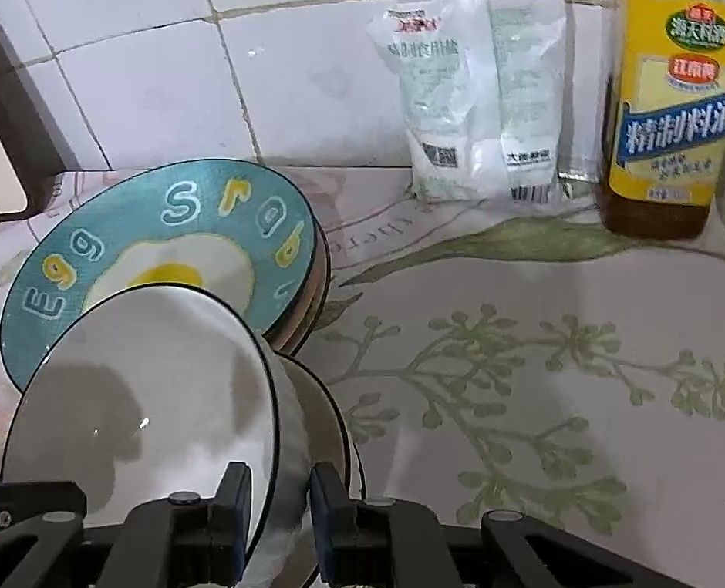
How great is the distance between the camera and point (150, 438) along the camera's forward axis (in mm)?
180

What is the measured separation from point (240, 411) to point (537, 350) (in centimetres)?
18.2

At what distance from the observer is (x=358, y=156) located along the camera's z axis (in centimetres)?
42.8

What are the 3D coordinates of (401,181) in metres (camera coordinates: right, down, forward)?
(0.029, -0.080, 0.407)

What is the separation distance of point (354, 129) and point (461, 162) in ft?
0.335

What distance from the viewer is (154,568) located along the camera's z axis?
6.8 cm

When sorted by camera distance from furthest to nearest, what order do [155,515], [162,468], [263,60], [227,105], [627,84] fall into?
[227,105] > [263,60] > [627,84] > [162,468] > [155,515]

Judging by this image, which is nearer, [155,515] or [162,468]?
[155,515]

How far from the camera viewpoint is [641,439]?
254 millimetres

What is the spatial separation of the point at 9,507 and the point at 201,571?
0.101 m

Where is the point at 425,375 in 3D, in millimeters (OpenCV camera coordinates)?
(33, 42, 295)

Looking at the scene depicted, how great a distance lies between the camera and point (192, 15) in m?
0.357

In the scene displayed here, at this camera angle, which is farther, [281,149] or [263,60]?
[281,149]

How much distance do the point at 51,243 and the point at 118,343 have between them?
221mm

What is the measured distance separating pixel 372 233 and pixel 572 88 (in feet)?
0.539

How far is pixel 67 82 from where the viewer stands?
41.4 centimetres

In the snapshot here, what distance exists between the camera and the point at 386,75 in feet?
1.219

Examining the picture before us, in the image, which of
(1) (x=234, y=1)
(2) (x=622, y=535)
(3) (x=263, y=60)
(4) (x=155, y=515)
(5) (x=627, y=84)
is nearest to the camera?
(4) (x=155, y=515)

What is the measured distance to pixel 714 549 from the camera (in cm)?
21.1

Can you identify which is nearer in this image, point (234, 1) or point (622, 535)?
point (622, 535)

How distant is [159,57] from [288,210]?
0.174 m

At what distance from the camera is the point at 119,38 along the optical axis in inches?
14.83

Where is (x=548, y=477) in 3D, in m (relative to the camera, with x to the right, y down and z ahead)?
(0.089, 0.083, 0.250)
